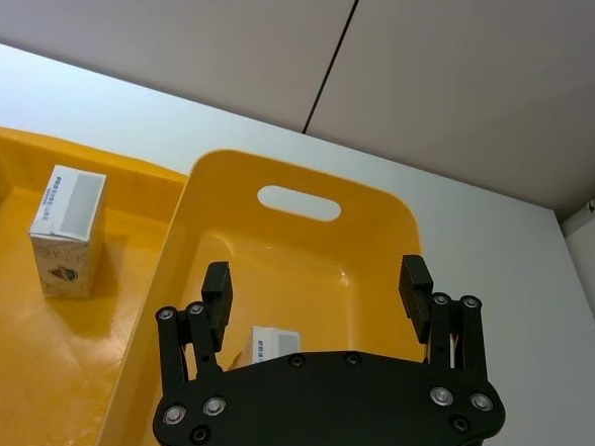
Between pixel (492, 287) and pixel (240, 296), which is further from where the shot was taken? Tell me briefly. -> Farther: pixel (492, 287)
Tell me the distance from the viewpoint to pixel (485, 187). Tell me briefly. -> 0.620m.
Distance from pixel (240, 296) to pixel (497, 115)? Tell me briefly. -> Somewhere around 0.399m.
Give me the range from the camera to pixel (27, 122). Answer in a sentence. -> It's about 0.416m away.
Could you tell me how far apart pixel (139, 206) and pixel (27, 122) really are? Tell me briefly. -> 0.159m or so.
So how far away from us is pixel (270, 153) in this picture? Tell me briefly. -> Close to 0.508m.
How much farther away does pixel (497, 115) sit than pixel (139, 206)? Tell me briefly. -> Approximately 0.126m.
